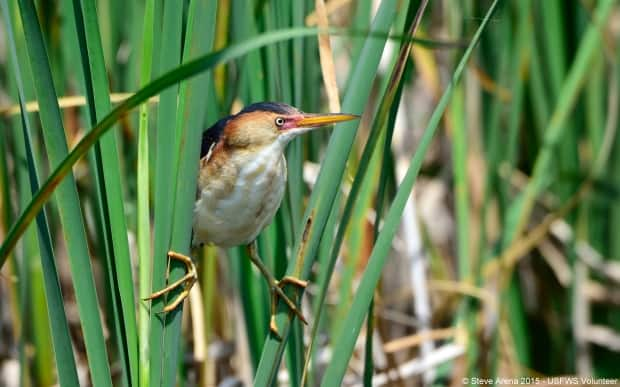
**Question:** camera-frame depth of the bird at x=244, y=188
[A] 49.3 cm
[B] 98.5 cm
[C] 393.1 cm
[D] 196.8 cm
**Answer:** [B] 98.5 cm

